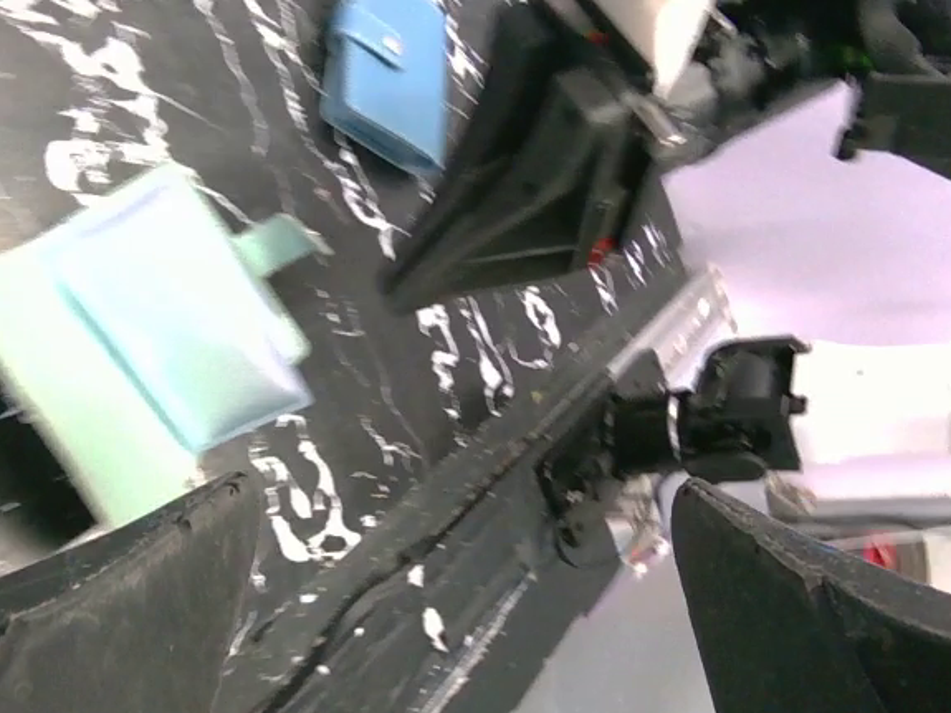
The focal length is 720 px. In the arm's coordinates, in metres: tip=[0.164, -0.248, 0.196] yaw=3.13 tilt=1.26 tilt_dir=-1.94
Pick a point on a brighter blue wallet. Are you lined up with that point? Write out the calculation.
Brighter blue wallet: pixel (386, 37)
Spot straight below the gripper: (102, 521)
Gap right in the image ≈ 0.110 m
Gap up in the image ≈ 0.270 m
Image right, in the arm's axes = (cos(yaw), sin(yaw)) = (cos(3.13), sin(3.13)) = (-1.000, 0.012)
Image up, in the arm's axes = (-sin(yaw), cos(yaw)) = (-0.012, -1.000)
Move = gap right * image right + gap up * image up = 0.110 * (-1.000, 0.012) + 0.270 * (-0.012, -1.000) = (-0.113, -0.269) m
Target = tip + move = (0.164, -0.248) + (-0.113, -0.269) = (0.051, -0.517) m
Distance to move = sqrt((-0.113)^2 + (-0.269)^2) = 0.292 m
Lined up (within 0.02 m)? 0.292 >= 0.02, so no
